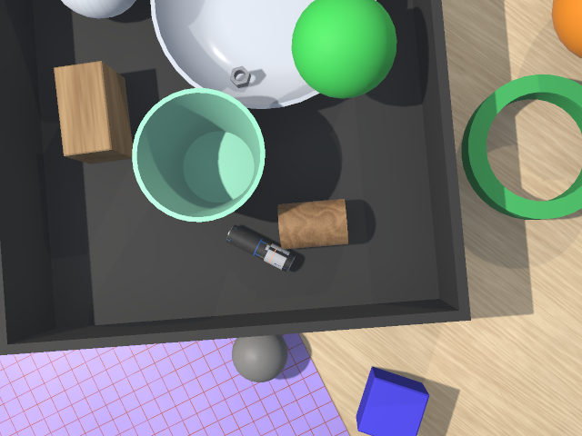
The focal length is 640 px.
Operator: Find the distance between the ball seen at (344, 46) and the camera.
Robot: 37.4 centimeters
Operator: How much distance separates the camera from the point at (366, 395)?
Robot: 44.4 centimeters
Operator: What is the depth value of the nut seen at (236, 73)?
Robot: 45.8 centimeters
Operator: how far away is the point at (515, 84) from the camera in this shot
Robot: 44.5 centimeters
